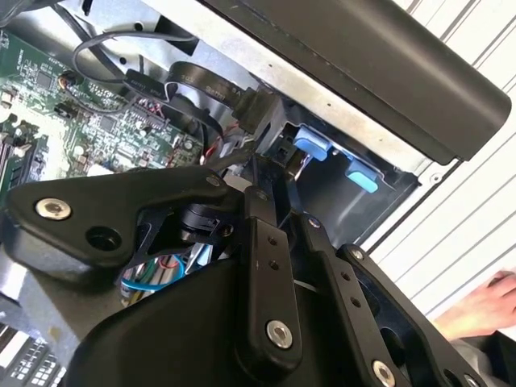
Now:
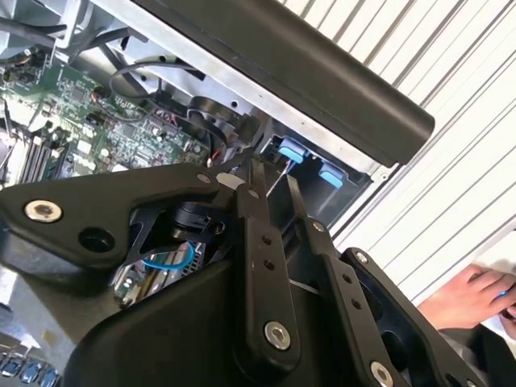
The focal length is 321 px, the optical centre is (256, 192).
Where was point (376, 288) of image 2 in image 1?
on the gripper
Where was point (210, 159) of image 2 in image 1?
[203, 156]
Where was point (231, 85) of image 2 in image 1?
[231, 51]
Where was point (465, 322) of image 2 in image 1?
[484, 329]
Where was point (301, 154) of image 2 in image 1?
[324, 148]
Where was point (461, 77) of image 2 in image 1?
[502, 55]
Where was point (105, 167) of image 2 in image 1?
[80, 167]
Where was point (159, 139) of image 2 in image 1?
[143, 133]
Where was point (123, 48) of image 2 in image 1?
[86, 13]
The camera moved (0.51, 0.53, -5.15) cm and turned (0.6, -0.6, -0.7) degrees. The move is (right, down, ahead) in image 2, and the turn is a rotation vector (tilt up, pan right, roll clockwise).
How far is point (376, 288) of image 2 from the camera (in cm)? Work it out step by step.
Same point in image 1: it moves with the camera, so can't triangulate
Depth by eye ≈ 10.8 cm
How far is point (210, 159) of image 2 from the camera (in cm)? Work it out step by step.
Same point in image 1: (203, 156)
Lens distortion: small
With the camera's turn undone = (203, 156) rotated by (-0.6, 0.6, 0.7) degrees = (207, 159)
Shift in x = 207 − 210 = -3 px, too small to triangulate
Depth by eye ≈ 34.7 cm
